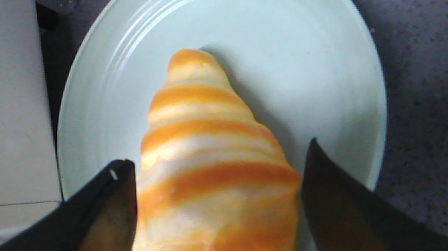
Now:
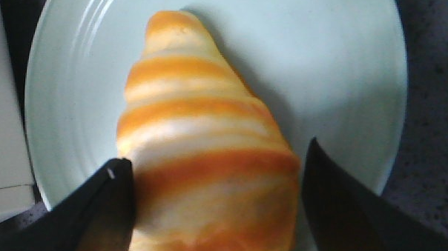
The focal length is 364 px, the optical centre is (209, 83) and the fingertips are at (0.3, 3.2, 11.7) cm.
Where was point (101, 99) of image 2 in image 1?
[125, 126]
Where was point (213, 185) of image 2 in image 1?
[230, 191]
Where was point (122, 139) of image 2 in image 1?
[148, 153]
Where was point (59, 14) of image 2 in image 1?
[93, 52]
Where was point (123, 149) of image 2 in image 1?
[148, 161]
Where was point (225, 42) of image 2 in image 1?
[236, 77]
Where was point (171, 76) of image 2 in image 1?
[192, 101]
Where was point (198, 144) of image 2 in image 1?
[217, 156]
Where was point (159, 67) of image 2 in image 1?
[181, 93]
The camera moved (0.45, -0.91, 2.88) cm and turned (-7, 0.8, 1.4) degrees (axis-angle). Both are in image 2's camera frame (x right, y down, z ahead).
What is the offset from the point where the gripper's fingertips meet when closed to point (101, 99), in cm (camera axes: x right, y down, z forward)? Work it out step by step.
In image 1: (125, 126)
Lens distortion: small
Corrected for the turn = (125, 126) rotated by (7, -0.8, -1.4) degrees = (121, 83)
Parallax in x = 121 − 101 = 20 px
Pixels from centre = 121 − 209 = -88 px
Depth = (focal length × move right − pixels from centre × move ahead) ÷ parallax = (364 × 0.45 − (-88) × 2.88) ÷ 20 = (163.8 − (-253.44)) ÷ 20 = 417.24 ÷ 20 = 20.9 cm
Right of the camera = (x − centre x) × depth ÷ focal length = (101 − 209) × 20.9 ÷ 364 = -6.2 cm
Down from the camera = (y − centre y) × depth ÷ focal length = (99 − 83) × 20.9 ÷ 364 = 0.9 cm
Offset = (right, down, depth) − fingertips = (-6.2, 0.9, 20.9) − (0.3, 3.2, 11.7) = (-6.5, -2.3, 9.2) cm
Would closing now pinch that exact spot? no
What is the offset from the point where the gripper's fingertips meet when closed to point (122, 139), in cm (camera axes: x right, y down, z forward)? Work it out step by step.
In image 1: (148, 153)
Lens distortion: small
Corrected for the turn = (148, 153) rotated by (7, -0.8, -1.4) degrees = (145, 109)
Parallax in y = 109 − 139 = -30 px
Pixels from centre = 109 − 83 = 26 px
Depth = (focal length × move down − pixels from centre × move ahead) ÷ parallax = (364 × (-0.91) − 26 × 2.88) ÷ (-30) = (-331.24 − 74.88) ÷ (-30) = -406.12 ÷ (-30) = 13.5 cm
Right of the camera = (x − centre x) × depth ÷ focal length = (122 − 209) × 13.5 ÷ 364 = -3.2 cm
Down from the camera = (y − centre y) × depth ÷ focal length = (139 − 83) × 13.5 ÷ 364 = 2.1 cm
Offset = (right, down, depth) − fingertips = (-3.2, 2.1, 13.5) − (0.3, 3.2, 11.7) = (-3.5, -1.1, 1.8) cm
Would closing now pinch that exact spot? no
